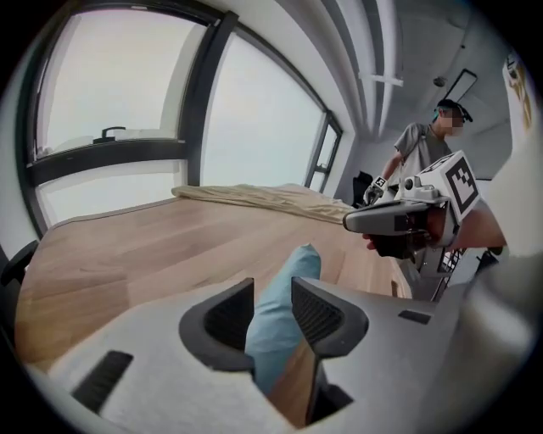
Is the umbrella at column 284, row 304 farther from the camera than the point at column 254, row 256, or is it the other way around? The point at column 254, row 256.
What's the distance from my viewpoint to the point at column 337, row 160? Roughly 95.0 inches.
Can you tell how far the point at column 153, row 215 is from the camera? Roughly 11.2 inches.
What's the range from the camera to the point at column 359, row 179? Roughly 73.8 inches.
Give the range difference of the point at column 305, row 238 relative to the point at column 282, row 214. Roughly -4.3 inches.
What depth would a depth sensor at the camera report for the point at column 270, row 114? Roughly 37.0 inches.
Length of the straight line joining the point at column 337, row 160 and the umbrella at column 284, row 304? Roughly 116.4 inches.
